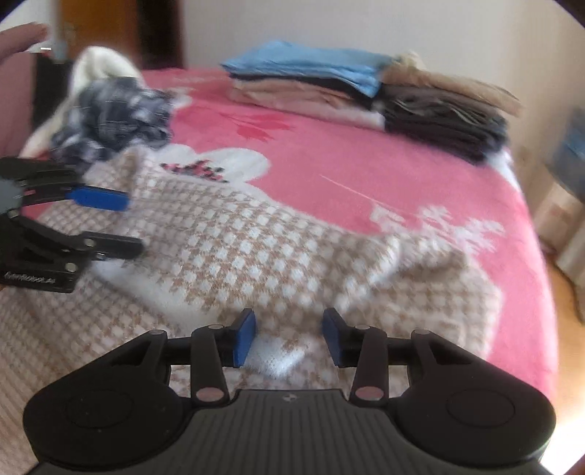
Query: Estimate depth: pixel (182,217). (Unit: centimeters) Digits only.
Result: 19.1
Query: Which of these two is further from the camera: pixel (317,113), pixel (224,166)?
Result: pixel (317,113)
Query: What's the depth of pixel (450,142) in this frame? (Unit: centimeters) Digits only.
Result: 36.0
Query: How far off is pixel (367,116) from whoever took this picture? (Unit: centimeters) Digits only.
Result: 39.8
